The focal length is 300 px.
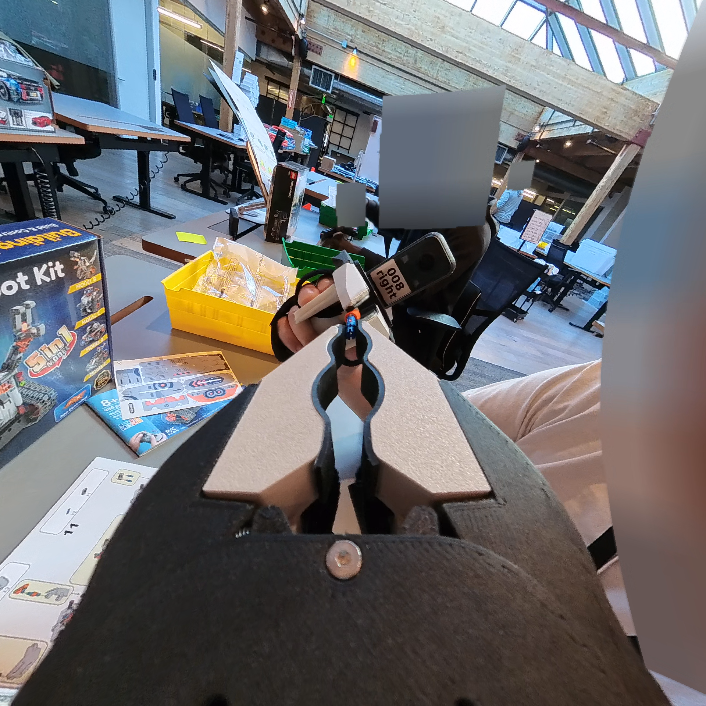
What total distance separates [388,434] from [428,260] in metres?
0.246

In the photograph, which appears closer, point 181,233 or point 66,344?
point 66,344

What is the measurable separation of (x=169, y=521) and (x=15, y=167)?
270.2cm

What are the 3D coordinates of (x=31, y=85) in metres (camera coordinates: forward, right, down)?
(1.415, -1.534, -1.278)

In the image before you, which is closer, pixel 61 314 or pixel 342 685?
pixel 342 685

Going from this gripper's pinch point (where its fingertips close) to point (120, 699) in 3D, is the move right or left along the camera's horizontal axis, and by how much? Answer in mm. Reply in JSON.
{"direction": "left", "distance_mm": 29}

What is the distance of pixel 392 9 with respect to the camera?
449.9cm

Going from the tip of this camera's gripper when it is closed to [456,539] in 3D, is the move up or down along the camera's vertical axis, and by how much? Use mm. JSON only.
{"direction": "down", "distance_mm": 50}

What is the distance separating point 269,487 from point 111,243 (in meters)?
2.854

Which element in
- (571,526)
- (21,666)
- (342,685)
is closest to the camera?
(342,685)

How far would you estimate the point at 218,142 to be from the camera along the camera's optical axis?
3834 mm

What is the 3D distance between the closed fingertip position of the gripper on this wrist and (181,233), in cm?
102.0

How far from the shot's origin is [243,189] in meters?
4.652

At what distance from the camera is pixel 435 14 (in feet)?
14.710

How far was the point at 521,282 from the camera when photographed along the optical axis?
125.2 centimetres

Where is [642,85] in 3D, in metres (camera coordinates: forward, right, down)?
(4.992, 4.874, -4.502)

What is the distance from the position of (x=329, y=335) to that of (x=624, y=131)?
25.154 ft

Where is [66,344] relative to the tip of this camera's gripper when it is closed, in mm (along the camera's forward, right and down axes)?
(187, -329, 5)

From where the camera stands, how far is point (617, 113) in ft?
16.036

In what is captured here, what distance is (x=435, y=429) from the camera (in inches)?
3.11

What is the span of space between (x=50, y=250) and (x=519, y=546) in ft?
1.376

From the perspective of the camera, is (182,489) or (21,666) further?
(21,666)

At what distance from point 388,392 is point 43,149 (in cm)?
242.0

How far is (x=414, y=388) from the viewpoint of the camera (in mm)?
93

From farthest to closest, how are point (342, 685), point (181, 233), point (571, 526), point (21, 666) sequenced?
point (181, 233) → point (21, 666) → point (571, 526) → point (342, 685)

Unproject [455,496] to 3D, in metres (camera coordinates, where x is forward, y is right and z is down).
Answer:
(0.064, 0.022, 0.031)

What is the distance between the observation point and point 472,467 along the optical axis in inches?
2.73
